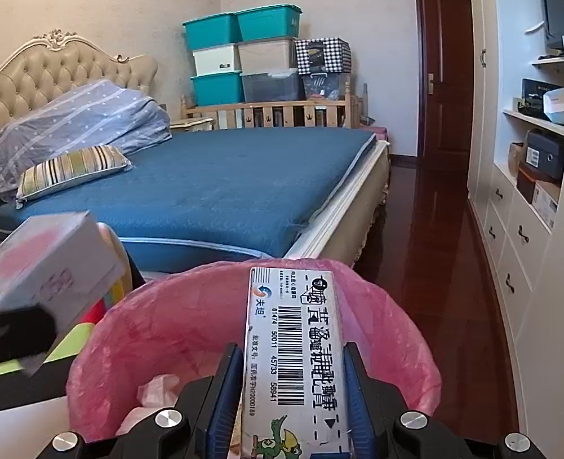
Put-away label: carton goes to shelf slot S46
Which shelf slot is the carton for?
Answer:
The carton goes to shelf slot S46.
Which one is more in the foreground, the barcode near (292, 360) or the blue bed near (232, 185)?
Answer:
the barcode
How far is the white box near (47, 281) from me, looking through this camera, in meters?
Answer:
Its depth is about 0.107 metres.
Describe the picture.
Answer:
A gripper holds a white printed carton over a pink-lined bin in a bedroom, with a large blue-topped bed and stacked storage containers behind.
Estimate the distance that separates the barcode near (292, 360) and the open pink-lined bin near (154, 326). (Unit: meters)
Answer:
roughly 0.196 metres
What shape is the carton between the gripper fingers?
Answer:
A long rectangular box
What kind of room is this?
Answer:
It is a bedroom with a dark, shiny floor.
